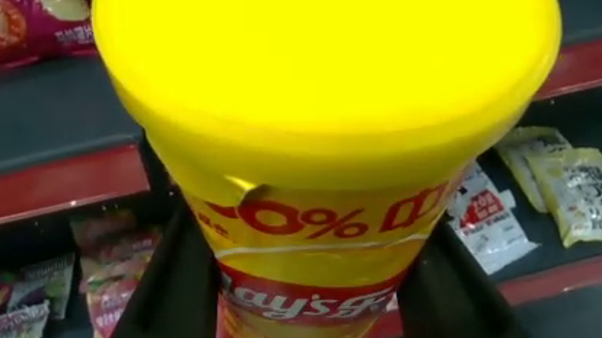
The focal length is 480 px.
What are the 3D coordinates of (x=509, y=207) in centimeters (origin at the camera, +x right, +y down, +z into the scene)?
(34.3, 6.6, 79.8)

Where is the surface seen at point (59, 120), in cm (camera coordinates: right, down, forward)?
(-21.4, -4.3, 40.7)

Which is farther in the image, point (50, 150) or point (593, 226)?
point (593, 226)

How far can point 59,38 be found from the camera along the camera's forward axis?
18.50 inches

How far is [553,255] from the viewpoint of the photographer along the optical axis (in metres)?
0.75

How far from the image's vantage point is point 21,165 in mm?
367

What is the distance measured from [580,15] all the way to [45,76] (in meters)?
0.51

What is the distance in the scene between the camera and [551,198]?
0.80m

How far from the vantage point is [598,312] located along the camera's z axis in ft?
3.58

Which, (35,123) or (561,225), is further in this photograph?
(561,225)

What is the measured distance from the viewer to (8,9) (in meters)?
0.45

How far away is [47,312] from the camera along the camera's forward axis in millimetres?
694

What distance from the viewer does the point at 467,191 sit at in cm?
78.6

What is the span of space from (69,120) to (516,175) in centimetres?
74.2

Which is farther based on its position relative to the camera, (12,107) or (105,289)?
(105,289)

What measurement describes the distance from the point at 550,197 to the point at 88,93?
724 millimetres

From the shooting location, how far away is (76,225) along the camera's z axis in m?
0.81

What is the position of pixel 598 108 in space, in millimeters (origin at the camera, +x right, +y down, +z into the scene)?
(574, -114, 964)

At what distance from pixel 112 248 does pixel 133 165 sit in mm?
482

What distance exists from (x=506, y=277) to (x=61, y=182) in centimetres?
63.5

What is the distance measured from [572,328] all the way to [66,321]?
105.4 cm
